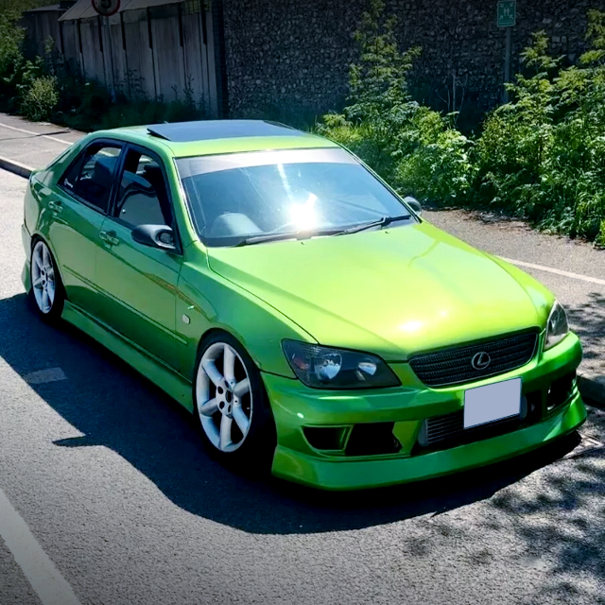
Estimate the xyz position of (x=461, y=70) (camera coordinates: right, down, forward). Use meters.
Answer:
(2.91, -4.23, 17.09)

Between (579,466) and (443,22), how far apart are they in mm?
14053

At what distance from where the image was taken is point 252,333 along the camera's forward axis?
4543 millimetres

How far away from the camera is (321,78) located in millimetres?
20719

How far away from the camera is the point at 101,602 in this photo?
145 inches

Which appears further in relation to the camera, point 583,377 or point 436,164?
point 436,164

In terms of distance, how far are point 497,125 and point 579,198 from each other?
2089 mm

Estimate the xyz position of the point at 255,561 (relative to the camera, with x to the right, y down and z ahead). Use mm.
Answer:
(-198, 1097, 3961)

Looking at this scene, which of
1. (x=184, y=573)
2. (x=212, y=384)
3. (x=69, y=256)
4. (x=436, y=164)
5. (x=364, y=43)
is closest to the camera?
(x=184, y=573)

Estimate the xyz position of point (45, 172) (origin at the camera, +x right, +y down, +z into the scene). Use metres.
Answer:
(-2.04, -1.03, 7.44)

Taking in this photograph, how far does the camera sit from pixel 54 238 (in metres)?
6.88

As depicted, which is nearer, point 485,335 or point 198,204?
point 485,335

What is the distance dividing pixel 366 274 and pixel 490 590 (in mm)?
1821

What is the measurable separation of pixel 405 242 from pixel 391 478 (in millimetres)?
1665

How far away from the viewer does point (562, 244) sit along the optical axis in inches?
379

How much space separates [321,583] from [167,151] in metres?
3.06

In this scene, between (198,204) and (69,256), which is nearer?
(198,204)

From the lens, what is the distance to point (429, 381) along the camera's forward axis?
14.3ft

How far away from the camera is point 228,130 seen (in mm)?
6352

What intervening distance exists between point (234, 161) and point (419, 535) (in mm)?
2713

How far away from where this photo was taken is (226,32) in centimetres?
2283

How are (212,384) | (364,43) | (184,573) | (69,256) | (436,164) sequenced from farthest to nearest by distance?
(364,43), (436,164), (69,256), (212,384), (184,573)

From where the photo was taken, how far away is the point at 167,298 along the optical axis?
5277mm
